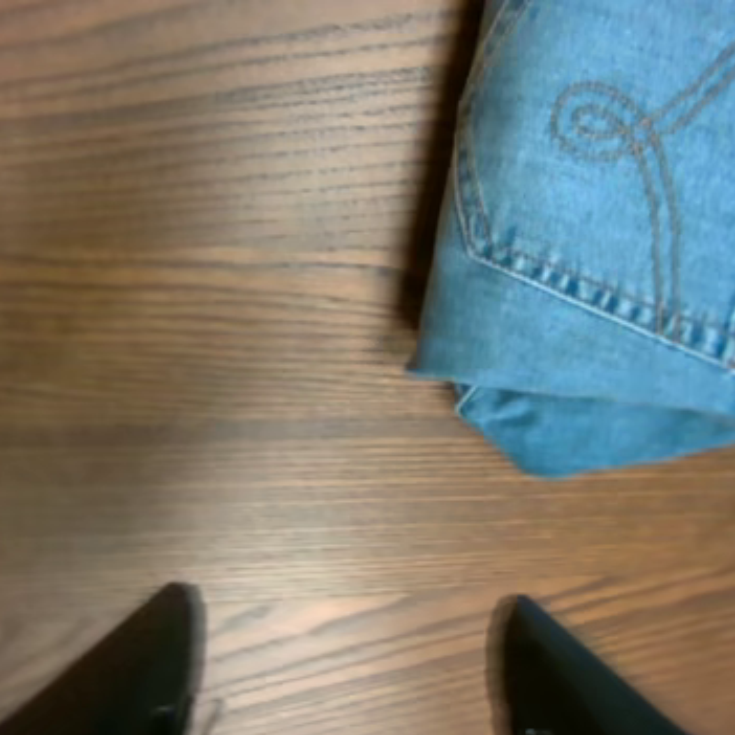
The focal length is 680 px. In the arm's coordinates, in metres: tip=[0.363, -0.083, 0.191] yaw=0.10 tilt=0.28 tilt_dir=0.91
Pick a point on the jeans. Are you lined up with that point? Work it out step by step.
Jeans: at (723, 279)
Spot straight below the gripper: (255, 341)
Error right in the picture: about 0.165 m
Error up in the picture: about 0.032 m
Picture right, in the arm's axes = (cos(yaw), sin(yaw)) = (cos(0.10), sin(0.10)) = (0.995, 0.100)
Picture up, in the arm's axes = (-sin(yaw), cos(yaw)) = (-0.100, 0.995)
Move = error right * picture right + error up * picture up = 0.165 * (0.995, 0.100) + 0.032 * (-0.100, 0.995) = (0.161, 0.048) m
New position = tip + move = (0.363, -0.083) + (0.161, 0.048) = (0.524, -0.035) m
Distance to move = sqrt(0.161^2 + 0.048^2) = 0.168 m
Lined up (within 0.02 m)? 0.168 >= 0.02, so no
